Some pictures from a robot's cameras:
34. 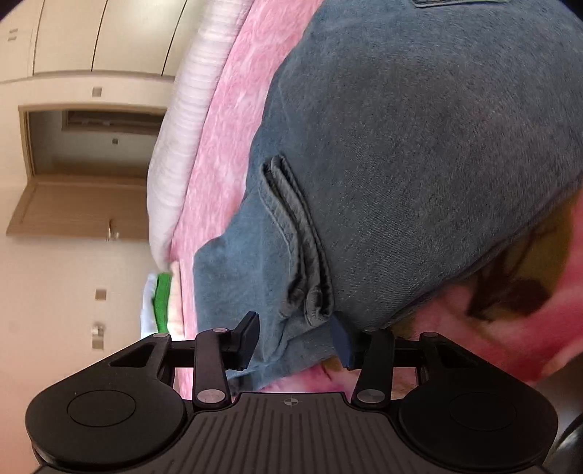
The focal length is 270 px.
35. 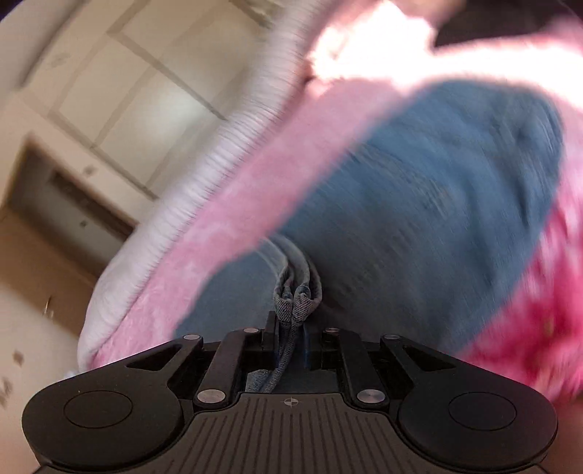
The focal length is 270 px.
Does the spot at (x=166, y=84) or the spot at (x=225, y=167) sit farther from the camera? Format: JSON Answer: {"estimate": "spot at (x=166, y=84)"}
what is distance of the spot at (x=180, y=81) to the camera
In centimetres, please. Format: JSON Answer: {"estimate_cm": 156.7}
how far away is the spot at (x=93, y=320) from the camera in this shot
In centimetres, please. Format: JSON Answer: {"estimate_cm": 84.9}
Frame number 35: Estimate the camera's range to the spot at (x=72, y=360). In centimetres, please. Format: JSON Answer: {"estimate_cm": 126.5}
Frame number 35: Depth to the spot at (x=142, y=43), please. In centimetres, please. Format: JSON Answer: {"estimate_cm": 135.7}
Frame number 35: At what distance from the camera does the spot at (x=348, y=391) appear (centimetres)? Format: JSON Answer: {"estimate_cm": 6.2}
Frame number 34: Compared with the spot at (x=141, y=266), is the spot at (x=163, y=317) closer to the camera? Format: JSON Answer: {"estimate": true}
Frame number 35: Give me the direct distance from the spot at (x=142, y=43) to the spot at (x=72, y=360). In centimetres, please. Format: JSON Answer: {"estimate_cm": 233.8}
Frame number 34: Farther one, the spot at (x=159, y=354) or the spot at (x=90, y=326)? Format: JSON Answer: {"estimate": "spot at (x=90, y=326)"}
